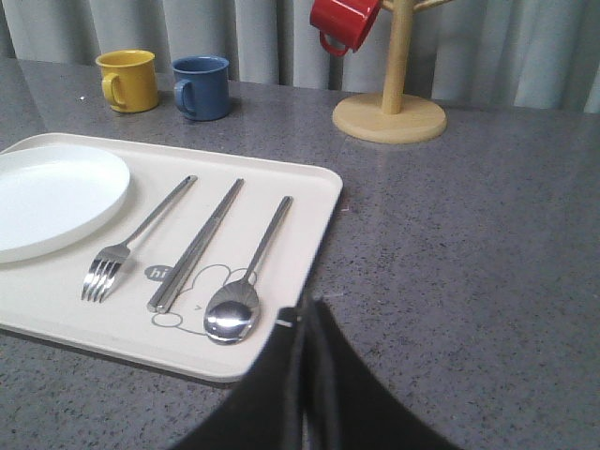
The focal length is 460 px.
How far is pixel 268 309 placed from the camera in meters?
0.332

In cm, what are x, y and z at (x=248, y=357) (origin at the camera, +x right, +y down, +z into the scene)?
(-3.1, 9.2, 29.8)

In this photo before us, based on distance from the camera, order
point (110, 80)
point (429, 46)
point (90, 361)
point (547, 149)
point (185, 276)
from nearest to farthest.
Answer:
1. point (90, 361)
2. point (185, 276)
3. point (547, 149)
4. point (110, 80)
5. point (429, 46)

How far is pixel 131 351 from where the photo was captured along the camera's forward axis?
0.299 m

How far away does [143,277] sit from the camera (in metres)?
0.359

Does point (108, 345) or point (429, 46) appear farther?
point (429, 46)

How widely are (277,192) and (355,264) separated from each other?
12.8cm

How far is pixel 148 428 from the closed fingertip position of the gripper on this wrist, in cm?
18.8

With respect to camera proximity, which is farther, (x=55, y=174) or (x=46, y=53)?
(x=46, y=53)

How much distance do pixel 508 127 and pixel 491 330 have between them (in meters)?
0.365

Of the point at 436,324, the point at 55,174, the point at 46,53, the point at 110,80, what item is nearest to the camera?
the point at 436,324

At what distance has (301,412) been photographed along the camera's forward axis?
0.262ft

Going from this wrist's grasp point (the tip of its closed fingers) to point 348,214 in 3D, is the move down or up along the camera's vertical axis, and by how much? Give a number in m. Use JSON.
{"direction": "up", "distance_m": 0.032}

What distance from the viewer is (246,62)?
731 millimetres

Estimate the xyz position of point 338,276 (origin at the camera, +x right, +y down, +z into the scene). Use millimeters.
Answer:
(33, 49, 363)

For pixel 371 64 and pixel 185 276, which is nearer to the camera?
pixel 185 276

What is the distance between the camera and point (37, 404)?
0.893ft

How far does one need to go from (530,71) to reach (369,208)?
0.360 meters

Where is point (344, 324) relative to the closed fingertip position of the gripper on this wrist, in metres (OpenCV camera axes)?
(0.030, 0.045, 0.205)

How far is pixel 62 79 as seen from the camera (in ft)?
2.445

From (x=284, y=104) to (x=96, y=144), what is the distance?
261 mm

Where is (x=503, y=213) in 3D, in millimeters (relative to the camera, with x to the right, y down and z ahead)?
(193, -1, 434)

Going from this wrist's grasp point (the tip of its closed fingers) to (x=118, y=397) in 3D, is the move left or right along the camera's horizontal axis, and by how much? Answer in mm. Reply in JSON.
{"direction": "left", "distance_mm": 109}

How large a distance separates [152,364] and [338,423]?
252mm

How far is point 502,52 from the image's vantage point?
2.091 ft

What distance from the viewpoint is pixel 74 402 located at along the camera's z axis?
0.896 ft

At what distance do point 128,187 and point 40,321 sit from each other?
175 millimetres
